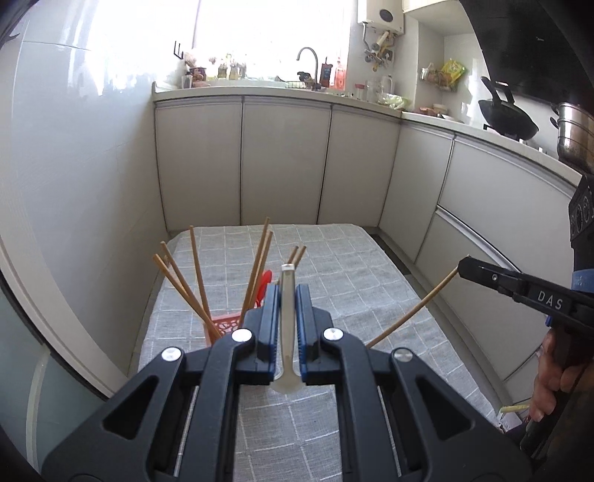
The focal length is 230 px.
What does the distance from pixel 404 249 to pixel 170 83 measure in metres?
1.52

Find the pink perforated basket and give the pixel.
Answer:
(227, 326)

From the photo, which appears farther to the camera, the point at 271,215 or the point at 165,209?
the point at 271,215

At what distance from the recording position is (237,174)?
3.269 ft

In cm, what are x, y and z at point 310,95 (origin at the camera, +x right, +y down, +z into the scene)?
(10.6, -61.8, 87.7)

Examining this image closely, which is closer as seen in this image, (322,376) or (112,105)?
(322,376)

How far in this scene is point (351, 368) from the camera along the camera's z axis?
0.199ft

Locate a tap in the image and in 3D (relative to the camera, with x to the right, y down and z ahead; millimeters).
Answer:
(317,66), at (199, -1093, 1182)

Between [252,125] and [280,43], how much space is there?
2.989 ft

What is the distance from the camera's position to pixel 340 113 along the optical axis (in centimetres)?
96.1

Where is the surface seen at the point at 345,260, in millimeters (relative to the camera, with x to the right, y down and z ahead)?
(159, 70, 596)

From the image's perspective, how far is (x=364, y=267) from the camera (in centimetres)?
57.6

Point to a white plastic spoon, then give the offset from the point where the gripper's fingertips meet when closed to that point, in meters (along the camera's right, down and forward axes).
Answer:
(287, 315), offset (0.001, 0.008, -0.015)

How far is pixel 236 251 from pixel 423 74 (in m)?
1.59

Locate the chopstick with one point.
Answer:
(413, 310)

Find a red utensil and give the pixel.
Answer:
(264, 282)

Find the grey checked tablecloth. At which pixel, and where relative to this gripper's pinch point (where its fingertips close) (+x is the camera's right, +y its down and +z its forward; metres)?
(353, 274), offset (0.166, 0.066, 0.415)

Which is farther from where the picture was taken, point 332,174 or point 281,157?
point 332,174

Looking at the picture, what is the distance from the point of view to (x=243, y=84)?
4.090 feet

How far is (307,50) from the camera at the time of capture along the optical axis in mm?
1147

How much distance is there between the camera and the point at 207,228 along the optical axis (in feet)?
2.19

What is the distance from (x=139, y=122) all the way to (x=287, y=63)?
1067 millimetres

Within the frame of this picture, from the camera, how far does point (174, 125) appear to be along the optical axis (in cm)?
80.4
